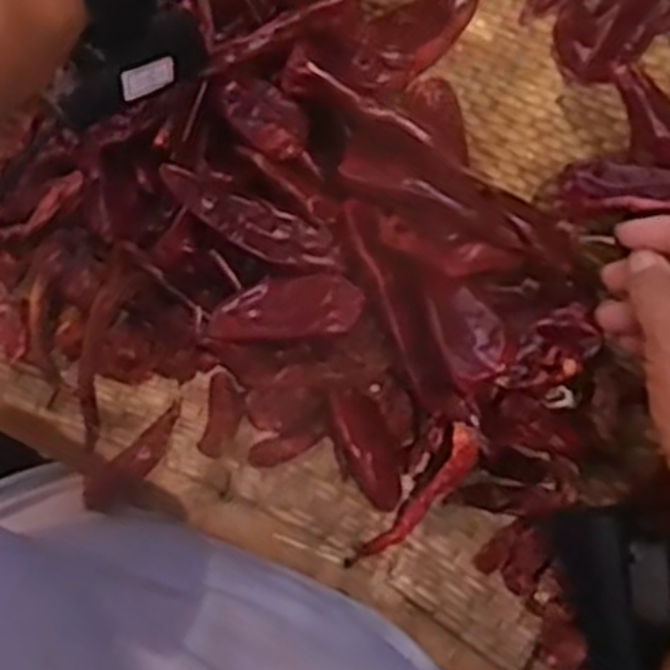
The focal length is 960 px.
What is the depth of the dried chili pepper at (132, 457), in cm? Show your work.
Edge pixels: (84, 499), (180, 412)
Real span ≈ 5.9 cm
Span in the image = √((180 - 84)² + (499 - 412)²) = 130 px
Distance = focal length × real span / span in the image = 960 × 5.9 / 130 = 43.6 cm
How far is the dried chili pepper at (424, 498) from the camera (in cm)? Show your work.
Edge pixels: (463, 422), (349, 567)
Real span ≈ 8.3 cm
Span in the image = √((463 - 349)² + (567 - 422)²) = 184 px
Distance = focal length × real span / span in the image = 960 × 8.3 / 184 = 43.3 cm
